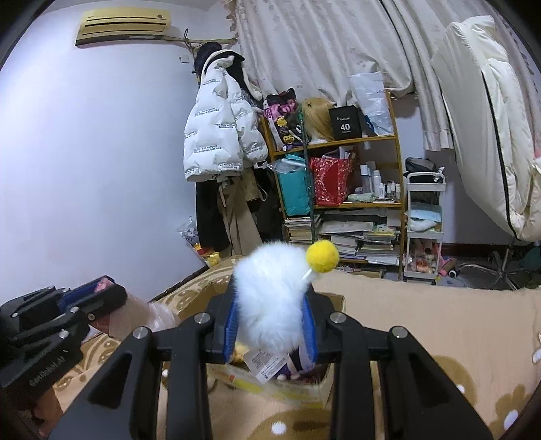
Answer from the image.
Which is closest to the camera between the white fluffy plush and the white trolley?
The white fluffy plush, it seems.
What distance is the yellow pom-pom seen at (322,256) from the camera at?
Approximately 0.10 m.
